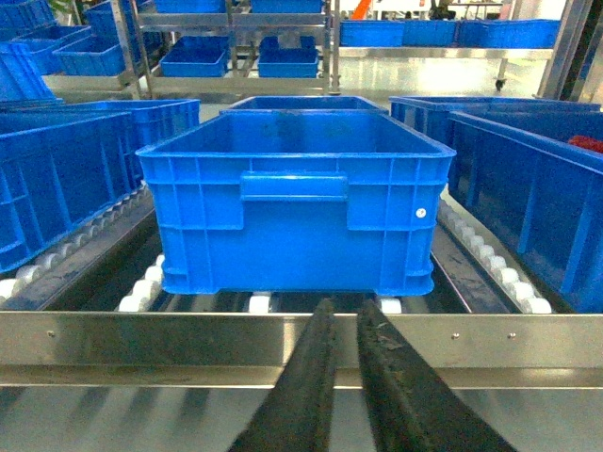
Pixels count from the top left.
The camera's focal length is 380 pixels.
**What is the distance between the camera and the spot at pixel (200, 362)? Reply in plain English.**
The distance from the camera to the spot at pixel (200, 362) is 40.3 centimetres.

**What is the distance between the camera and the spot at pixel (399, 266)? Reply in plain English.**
The distance from the camera to the spot at pixel (399, 266) is 41.4 centimetres.

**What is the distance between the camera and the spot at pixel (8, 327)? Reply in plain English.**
The distance from the camera to the spot at pixel (8, 327) is 38.0 centimetres.

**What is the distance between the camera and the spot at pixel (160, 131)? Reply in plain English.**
The distance from the camera to the spot at pixel (160, 131) is 88.4 centimetres.

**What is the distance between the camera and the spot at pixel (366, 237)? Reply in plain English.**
The distance from the camera to the spot at pixel (366, 237) is 40.0 centimetres.

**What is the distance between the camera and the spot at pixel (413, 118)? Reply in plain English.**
The distance from the camera to the spot at pixel (413, 118) is 92.0 centimetres.

